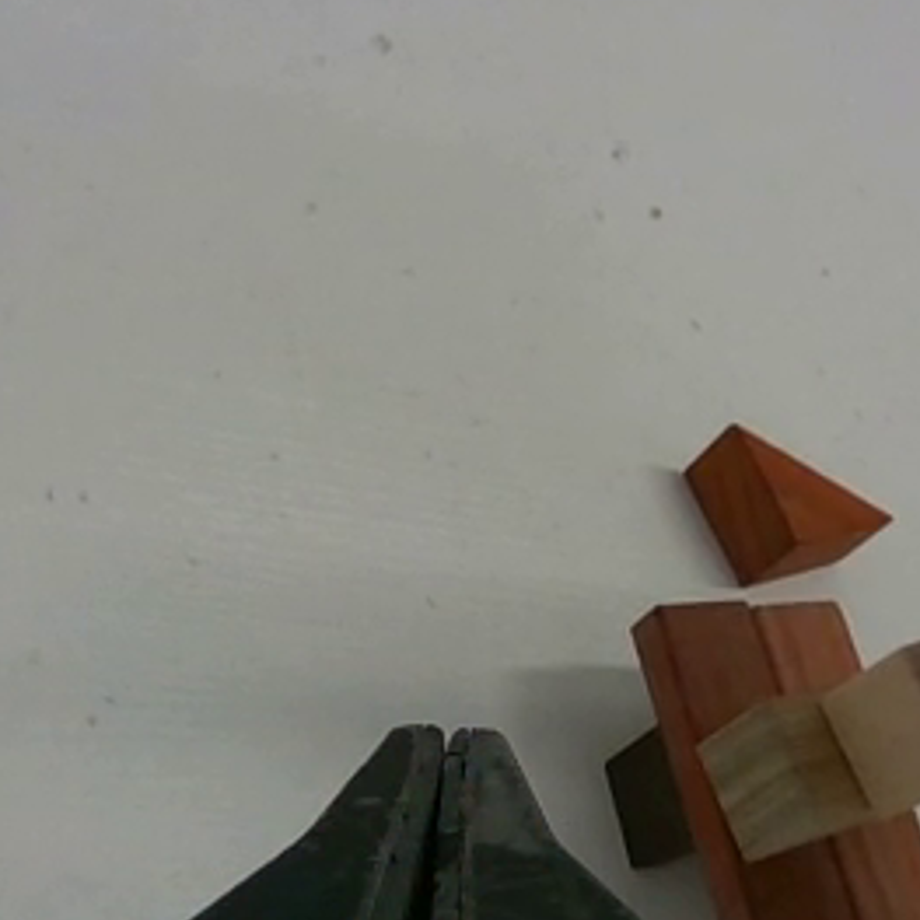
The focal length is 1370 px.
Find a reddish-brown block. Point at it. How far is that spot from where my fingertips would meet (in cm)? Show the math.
Where the fingertips would meet: at (440, 757), depth ≈ 14.9 cm
Reddish-brown block: at (778, 515), depth ≈ 38.6 cm
Ahead = object depth - fingertip depth = 38.6 - 14.9 = 23.7 cm
Right of the fingertips ≈ 8.6 cm
Down from the fingertips ≈ -4.2 cm
Total distance = √(ahead² + right² + down²) = √(23.7² + 8.6² + (-4.2)²) = 25.6 cm
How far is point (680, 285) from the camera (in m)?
0.450
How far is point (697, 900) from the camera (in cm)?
34.5
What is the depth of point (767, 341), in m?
0.457
